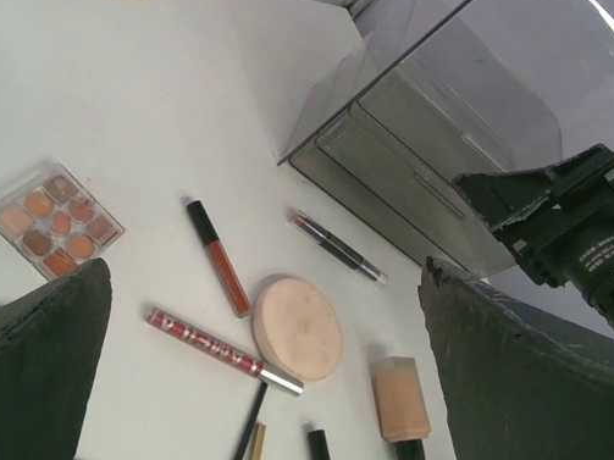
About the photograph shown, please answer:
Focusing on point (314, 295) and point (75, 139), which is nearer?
point (75, 139)

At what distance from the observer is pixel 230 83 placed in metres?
0.543

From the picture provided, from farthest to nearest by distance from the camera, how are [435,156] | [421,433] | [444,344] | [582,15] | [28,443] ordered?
[435,156]
[421,433]
[582,15]
[444,344]
[28,443]

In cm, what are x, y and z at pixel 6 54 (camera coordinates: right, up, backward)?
(-23.4, 13.7, -38.5)

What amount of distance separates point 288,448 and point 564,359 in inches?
13.95

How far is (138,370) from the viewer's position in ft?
1.150

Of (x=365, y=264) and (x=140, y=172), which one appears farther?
(x=365, y=264)

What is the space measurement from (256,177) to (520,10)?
0.262 metres

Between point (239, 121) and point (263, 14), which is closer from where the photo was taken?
point (239, 121)

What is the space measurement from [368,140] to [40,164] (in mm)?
271

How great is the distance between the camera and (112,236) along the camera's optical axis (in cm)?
37.5

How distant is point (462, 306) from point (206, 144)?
39.6 centimetres

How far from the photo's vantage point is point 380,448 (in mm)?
461

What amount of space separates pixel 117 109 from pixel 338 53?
380 mm

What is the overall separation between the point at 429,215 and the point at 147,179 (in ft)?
0.888

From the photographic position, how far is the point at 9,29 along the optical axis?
39.5cm

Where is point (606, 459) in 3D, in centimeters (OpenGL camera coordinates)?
(3.9, -3.0, -7.2)

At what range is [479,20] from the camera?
0.394 m

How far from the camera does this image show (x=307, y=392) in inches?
17.14

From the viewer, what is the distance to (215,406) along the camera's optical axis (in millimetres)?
377

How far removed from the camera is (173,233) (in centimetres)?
41.7

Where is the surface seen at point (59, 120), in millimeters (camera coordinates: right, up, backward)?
(-193, 85, -391)

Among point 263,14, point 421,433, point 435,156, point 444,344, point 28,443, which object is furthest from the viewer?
point 263,14
